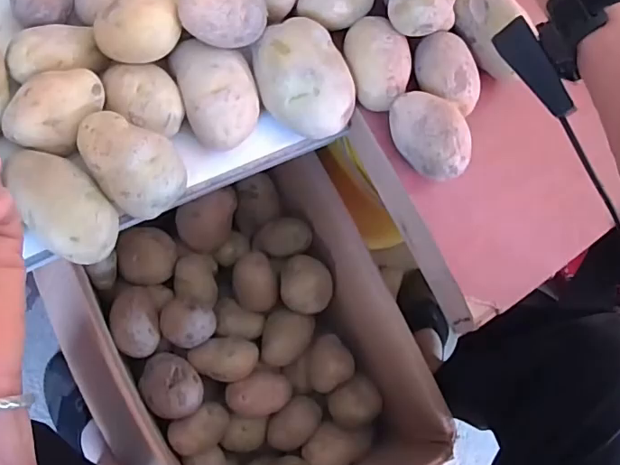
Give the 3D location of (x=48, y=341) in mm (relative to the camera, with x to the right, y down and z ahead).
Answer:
(-348, 147, 673)

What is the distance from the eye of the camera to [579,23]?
280mm

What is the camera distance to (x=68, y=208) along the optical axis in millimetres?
314

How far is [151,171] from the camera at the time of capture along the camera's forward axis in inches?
12.97

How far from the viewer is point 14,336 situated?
0.22 metres

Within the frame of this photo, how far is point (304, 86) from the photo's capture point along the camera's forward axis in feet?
1.22

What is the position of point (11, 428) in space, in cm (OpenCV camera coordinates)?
(-13.0, 8.6, 20.5)

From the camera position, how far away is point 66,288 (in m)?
0.51

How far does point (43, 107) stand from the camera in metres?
0.32

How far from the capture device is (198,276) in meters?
0.63

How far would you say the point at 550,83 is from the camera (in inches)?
12.81
